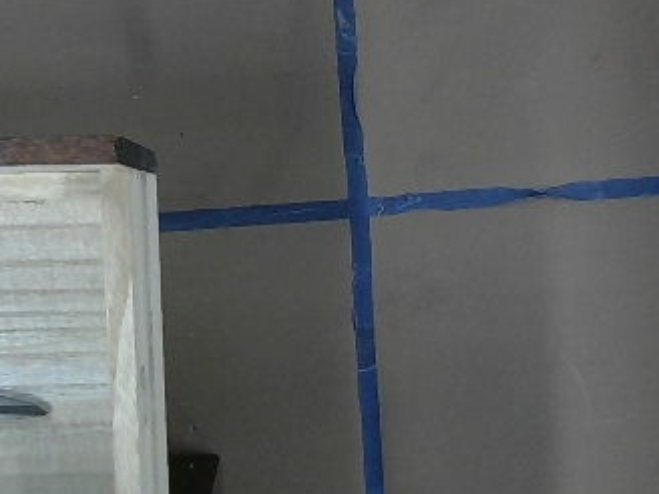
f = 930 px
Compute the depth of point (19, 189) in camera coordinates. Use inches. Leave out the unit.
12.8

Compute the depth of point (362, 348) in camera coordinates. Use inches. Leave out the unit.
19.0

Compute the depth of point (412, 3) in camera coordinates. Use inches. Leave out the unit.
18.3

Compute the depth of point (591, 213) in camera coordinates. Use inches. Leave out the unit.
18.9

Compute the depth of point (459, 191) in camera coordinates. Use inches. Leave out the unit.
18.7

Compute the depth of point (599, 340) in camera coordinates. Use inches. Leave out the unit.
19.2

